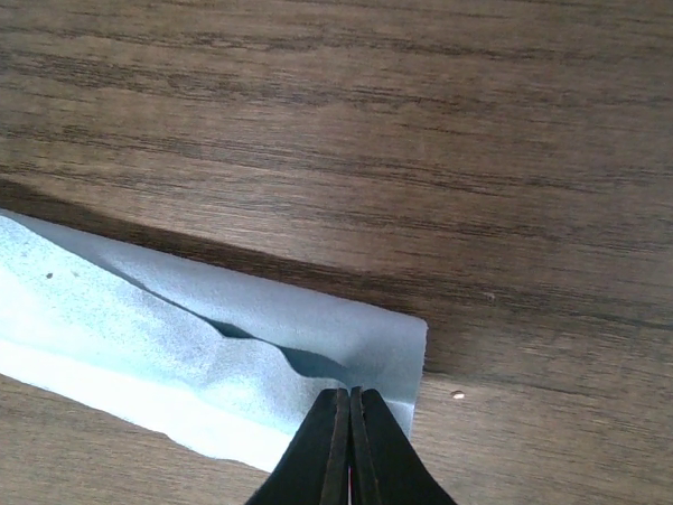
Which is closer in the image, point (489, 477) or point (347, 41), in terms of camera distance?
point (347, 41)

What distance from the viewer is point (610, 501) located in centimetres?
10.9

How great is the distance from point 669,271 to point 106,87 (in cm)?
12.4

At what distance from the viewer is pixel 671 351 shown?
9.3cm

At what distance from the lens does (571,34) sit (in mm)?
77

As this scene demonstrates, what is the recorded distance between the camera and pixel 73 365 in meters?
0.10

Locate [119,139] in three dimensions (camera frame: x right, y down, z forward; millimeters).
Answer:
(-48, -25, 98)

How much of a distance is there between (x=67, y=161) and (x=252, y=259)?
4.8 centimetres

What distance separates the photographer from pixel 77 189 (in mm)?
104

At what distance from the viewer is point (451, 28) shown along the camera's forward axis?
7.9 centimetres

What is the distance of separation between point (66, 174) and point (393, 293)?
0.08 metres

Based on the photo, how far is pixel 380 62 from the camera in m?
0.08

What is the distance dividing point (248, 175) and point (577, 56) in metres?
0.07

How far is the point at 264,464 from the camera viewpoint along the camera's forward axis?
0.358 ft

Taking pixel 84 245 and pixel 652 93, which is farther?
pixel 84 245

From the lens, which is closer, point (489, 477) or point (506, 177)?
point (506, 177)

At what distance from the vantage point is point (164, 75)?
0.09m

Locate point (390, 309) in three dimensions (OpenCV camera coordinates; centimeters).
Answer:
(1.2, 1.3, 10.1)

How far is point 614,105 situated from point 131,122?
9.7 centimetres

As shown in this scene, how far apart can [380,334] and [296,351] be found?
19 mm

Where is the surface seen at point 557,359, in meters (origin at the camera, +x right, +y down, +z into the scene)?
(0.050, 0.025, 0.098)
